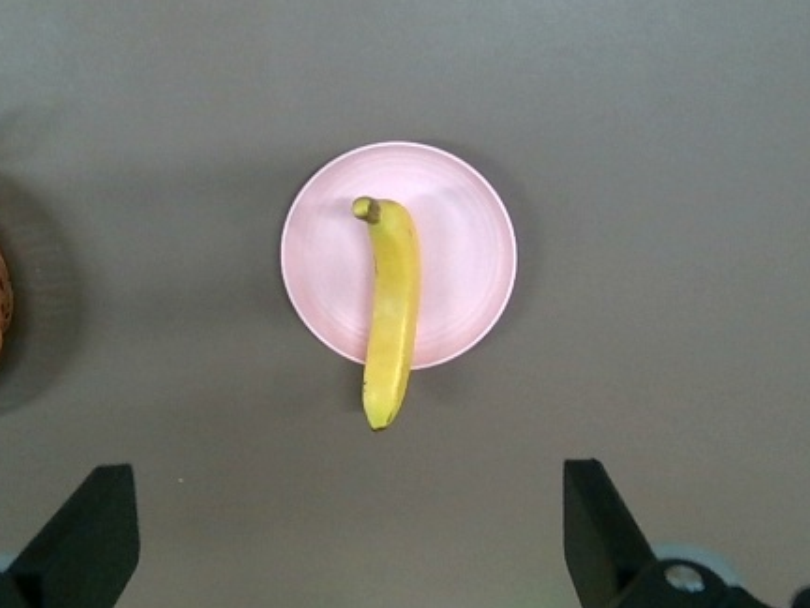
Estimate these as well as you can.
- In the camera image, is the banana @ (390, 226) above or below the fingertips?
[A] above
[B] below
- A
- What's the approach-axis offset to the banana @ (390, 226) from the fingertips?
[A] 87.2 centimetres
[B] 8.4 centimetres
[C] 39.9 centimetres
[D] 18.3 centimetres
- C
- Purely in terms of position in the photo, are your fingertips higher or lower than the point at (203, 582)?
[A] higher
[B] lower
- A
